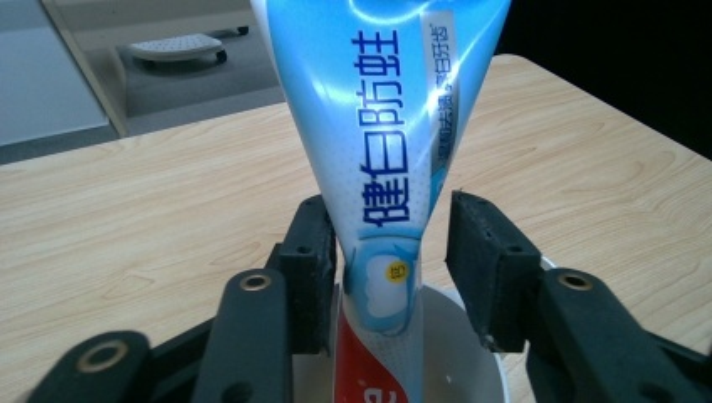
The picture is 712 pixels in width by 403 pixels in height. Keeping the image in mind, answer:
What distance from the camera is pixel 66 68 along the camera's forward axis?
1.178m

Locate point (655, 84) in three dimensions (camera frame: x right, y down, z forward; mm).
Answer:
(768, -300, 927)

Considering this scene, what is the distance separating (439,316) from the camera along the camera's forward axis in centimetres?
13.7

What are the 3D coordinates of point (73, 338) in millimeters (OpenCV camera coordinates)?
(-173, 83, 220)

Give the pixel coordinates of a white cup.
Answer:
(471, 345)

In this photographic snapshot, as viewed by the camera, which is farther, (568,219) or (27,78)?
(27,78)

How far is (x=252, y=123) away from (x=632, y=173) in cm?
36.8

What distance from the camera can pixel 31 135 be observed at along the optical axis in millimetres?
1259

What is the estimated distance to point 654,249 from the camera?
0.872 feet

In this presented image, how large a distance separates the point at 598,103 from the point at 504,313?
446 mm

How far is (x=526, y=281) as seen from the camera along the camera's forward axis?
7.1 cm

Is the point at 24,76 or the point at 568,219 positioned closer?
the point at 568,219

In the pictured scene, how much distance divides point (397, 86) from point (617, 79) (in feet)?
4.068

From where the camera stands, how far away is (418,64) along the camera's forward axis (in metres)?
0.076

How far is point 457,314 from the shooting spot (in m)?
0.128

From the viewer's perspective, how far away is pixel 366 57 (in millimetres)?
75

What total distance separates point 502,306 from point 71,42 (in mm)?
1517

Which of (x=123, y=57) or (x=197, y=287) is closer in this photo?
(x=197, y=287)
